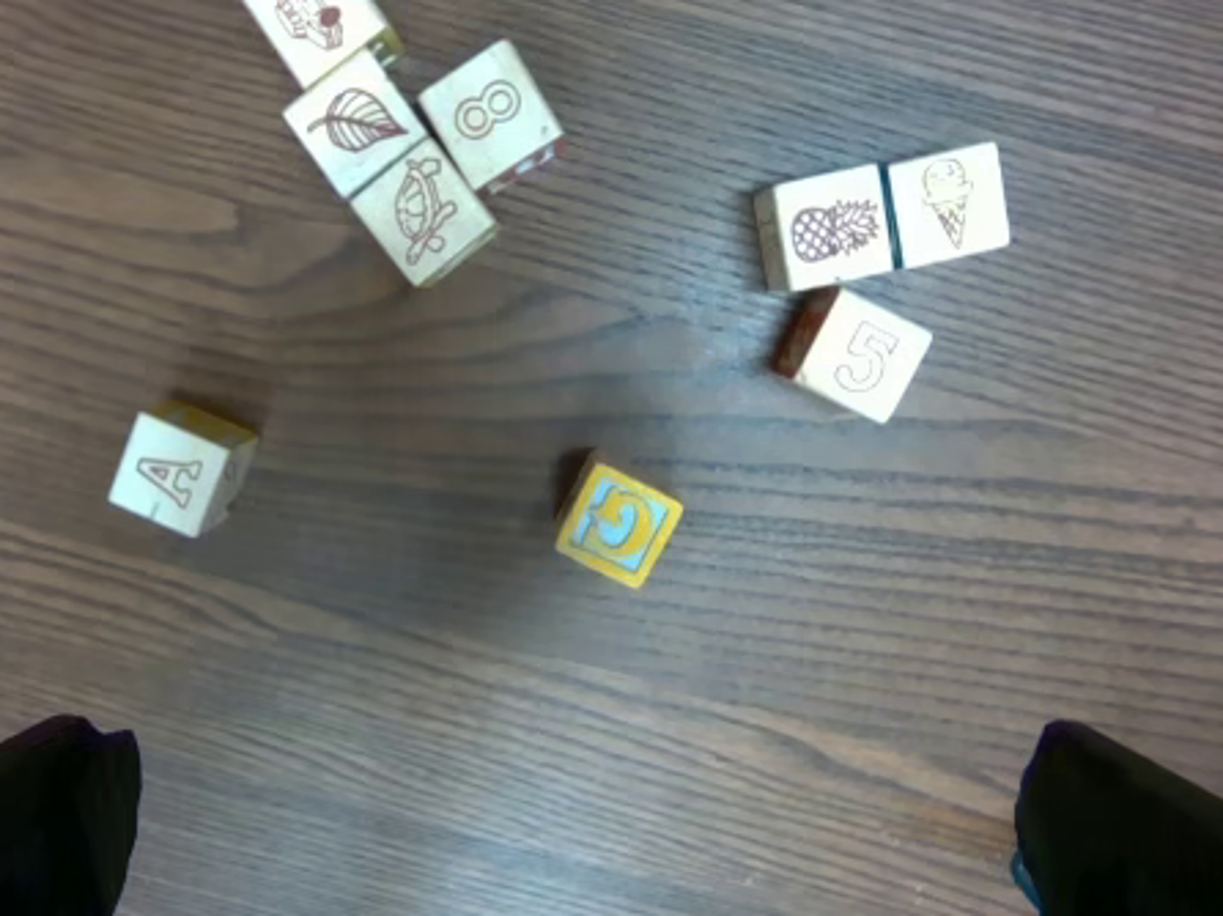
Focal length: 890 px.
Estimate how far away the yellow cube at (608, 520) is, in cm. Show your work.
Physical size ~ 3.1 cm
Opposite edges: (570, 499), (661, 549)
Apparent size = sqrt((661 - 570)**2 + (549 - 499)**2) = 104 px
Distance from the camera = focal length * physical size / apparent size = 890 * 3.1 / 104 = 26.5 cm
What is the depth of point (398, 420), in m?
0.292
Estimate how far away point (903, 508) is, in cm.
29.3
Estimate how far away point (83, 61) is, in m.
0.276
